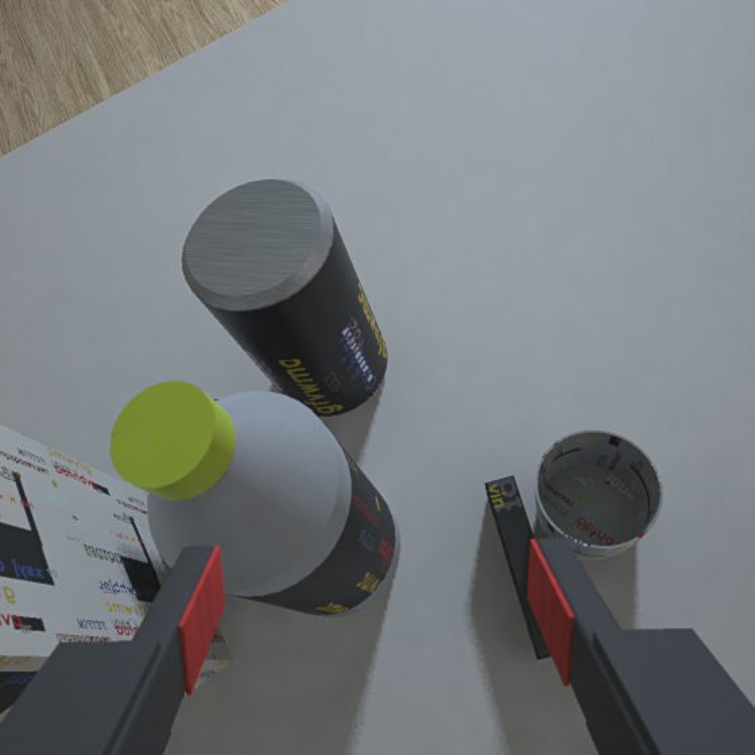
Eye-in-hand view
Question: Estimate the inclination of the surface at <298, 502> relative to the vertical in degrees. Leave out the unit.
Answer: 33

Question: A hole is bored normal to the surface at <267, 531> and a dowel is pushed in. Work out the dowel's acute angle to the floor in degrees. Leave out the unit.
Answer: 32

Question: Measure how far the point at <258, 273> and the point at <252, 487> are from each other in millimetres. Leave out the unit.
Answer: 95

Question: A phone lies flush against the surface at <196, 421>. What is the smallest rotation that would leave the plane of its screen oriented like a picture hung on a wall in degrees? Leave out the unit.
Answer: 90

